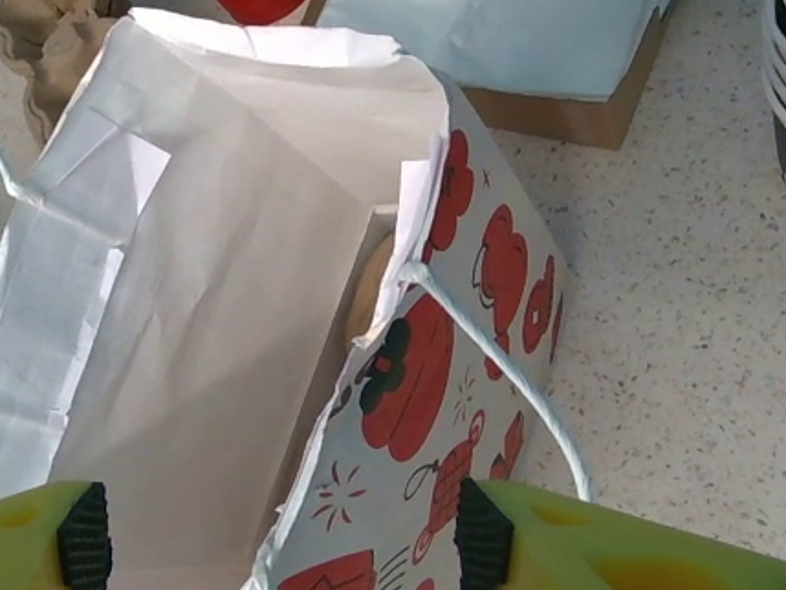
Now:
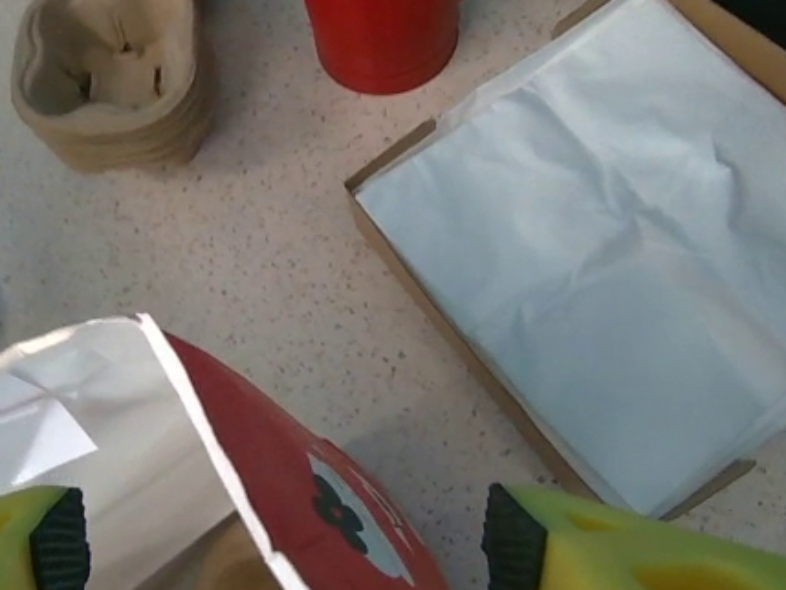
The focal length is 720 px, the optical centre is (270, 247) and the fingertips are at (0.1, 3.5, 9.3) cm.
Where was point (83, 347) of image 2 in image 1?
[121, 79]
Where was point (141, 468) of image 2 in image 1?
[225, 206]
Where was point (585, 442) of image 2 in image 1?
[544, 83]
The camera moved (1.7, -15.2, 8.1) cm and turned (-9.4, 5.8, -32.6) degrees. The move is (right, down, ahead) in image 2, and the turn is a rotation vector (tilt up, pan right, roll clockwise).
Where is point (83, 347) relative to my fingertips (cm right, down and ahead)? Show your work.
Same point in image 1: (121, 79)
Lens distortion: small
Corrected for the turn = (121, 79) rotated by (9.4, -5.8, 32.6) degrees = (195, -131)
Shift in y = -131 - 347 = -478 px
Pixels from centre = -131 - 247 = -378 px
Depth = (focal length * move down - pixels from centre * move ahead) / shift = (720 * (-15.2) - (-378) * 8.1) / (-478) = (-10944 - (-3061.8)) / (-478) = -7882.2 / (-478) = 16.5 cm
Right of the camera = (x - centre x) * depth / focal length = (83 - 270) * 16.5 / 720 = -4.3 cm
Down from the camera = (y - centre y) * depth / focal length = (347 - 247) * 16.5 / 720 = 2.3 cm
From the fingertips = (right, down, depth) - fingertips = (-4.3, 2.3, 16.5) - (0.1, 3.5, 9.3) = (-4.4, -1.2, 7.2) cm
Between the fingers? no
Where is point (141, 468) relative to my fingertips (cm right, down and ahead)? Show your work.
Same point in image 1: (225, 206)
Lens distortion: small
Corrected for the turn = (225, 206) rotated by (9.4, -5.8, 32.6) degrees = (217, 51)
Shift in y = 51 - 468 = -417 px
Pixels from centre = 51 - 247 = -196 px
Depth = (focal length * move down - pixels from centre * move ahead) / shift = (720 * (-15.2) - (-196) * 8.1) / (-417) = (-10944 - (-1587.6)) / (-417) = -9356.4 / (-417) = 22.4 cm
Right of the camera = (x - centre x) * depth / focal length = (141 - 270) * 22.4 / 720 = -4.0 cm
Down from the camera = (y - centre y) * depth / focal length = (468 - 247) * 22.4 / 720 = 6.9 cm
From the fingertips = (right, down, depth) - fingertips = (-4.0, 6.9, 22.4) - (0.1, 3.5, 9.3) = (-4.1, 3.4, 13.1) cm
Between the fingers? no
